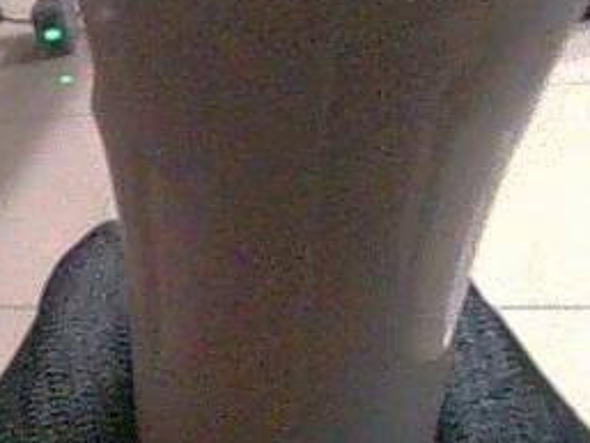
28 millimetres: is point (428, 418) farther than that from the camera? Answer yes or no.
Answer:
yes
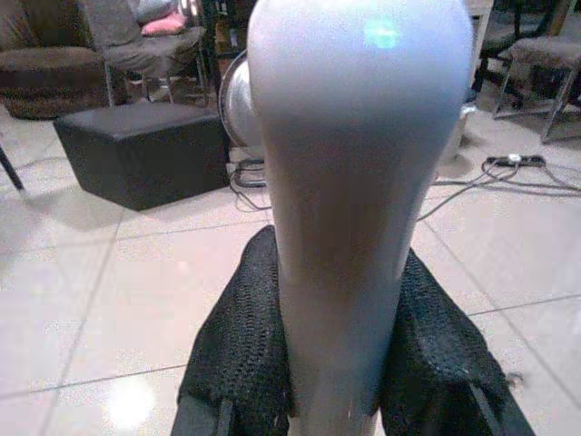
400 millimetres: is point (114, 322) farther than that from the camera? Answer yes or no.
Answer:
yes
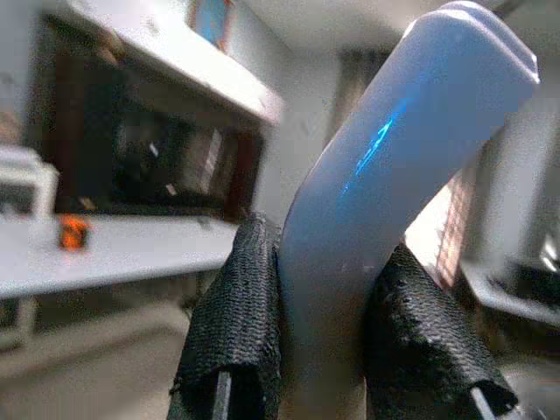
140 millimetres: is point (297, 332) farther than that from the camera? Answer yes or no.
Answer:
no
